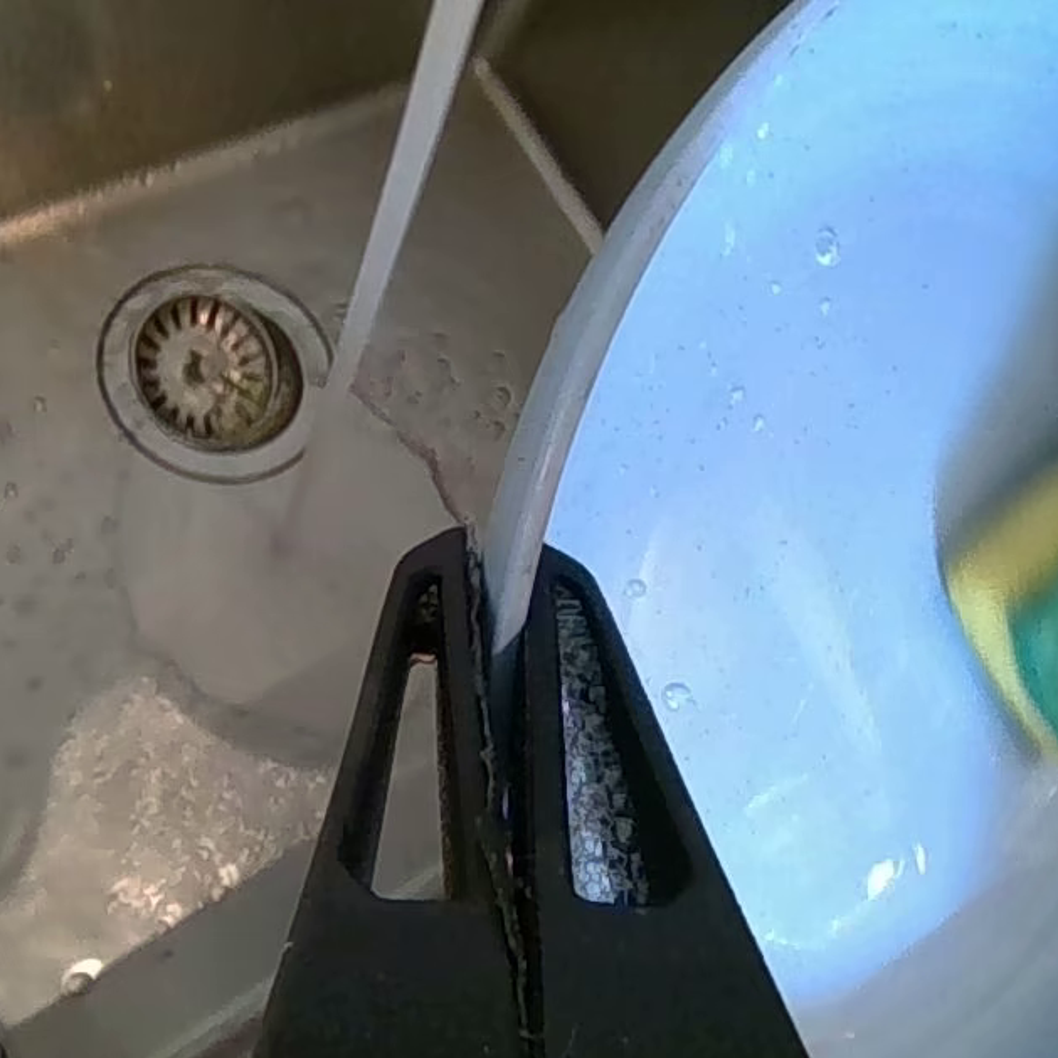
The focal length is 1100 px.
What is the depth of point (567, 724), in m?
0.105
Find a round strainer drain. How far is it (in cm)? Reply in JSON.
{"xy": [216, 350], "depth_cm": 55.0}
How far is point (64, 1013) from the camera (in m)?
0.448
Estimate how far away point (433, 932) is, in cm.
8.4
